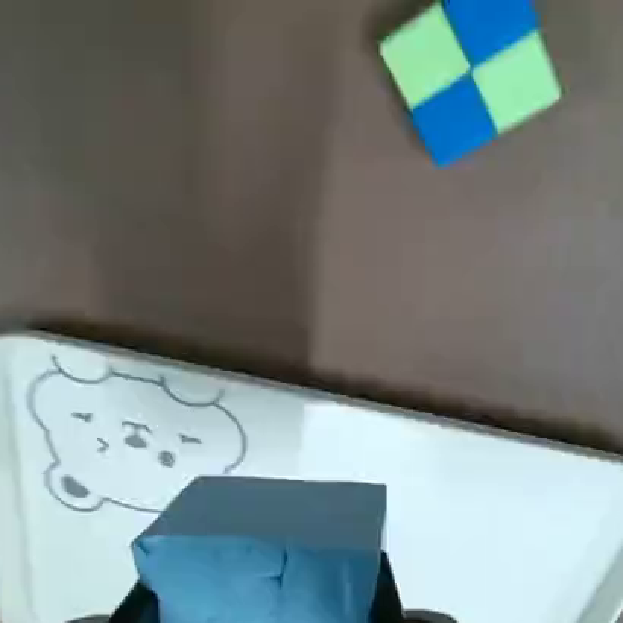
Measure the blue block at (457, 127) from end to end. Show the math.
Physical size ≈ 1.9 cm
Opposite edges: (438, 93), (470, 149)
Size in pixels = √((470 − 438)² + (149 − 93)²) = 64 px
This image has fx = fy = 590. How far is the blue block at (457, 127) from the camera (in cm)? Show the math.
Depth = focal length × physical size / size in pixels = 590 × 1.9 / 64 = 17.5 cm
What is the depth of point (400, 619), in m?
0.11
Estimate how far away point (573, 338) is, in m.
0.22
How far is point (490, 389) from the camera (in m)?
0.24
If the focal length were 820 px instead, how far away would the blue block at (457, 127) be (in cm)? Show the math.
Depth = focal length × physical size / size in pixels = 820 × 1.9 / 64 = 24.3 cm
